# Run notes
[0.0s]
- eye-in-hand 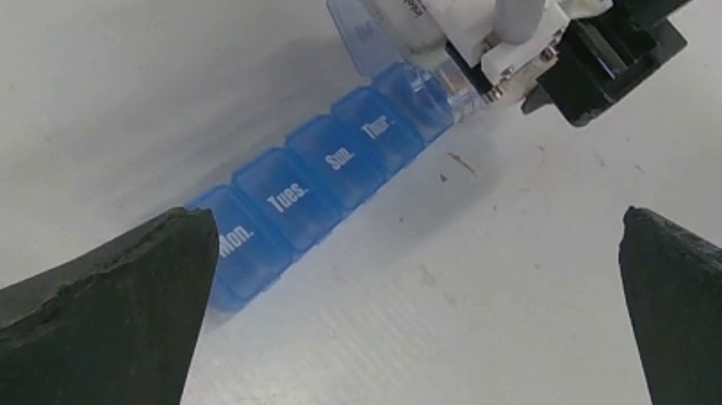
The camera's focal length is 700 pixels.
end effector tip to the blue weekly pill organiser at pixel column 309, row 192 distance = 0.119 m
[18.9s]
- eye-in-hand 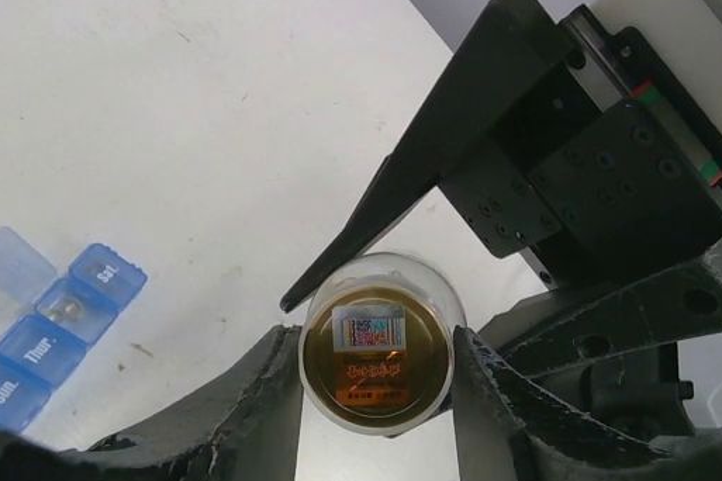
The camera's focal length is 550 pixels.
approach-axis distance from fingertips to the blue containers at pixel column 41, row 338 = 0.080 m
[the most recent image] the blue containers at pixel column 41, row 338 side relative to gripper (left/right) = left
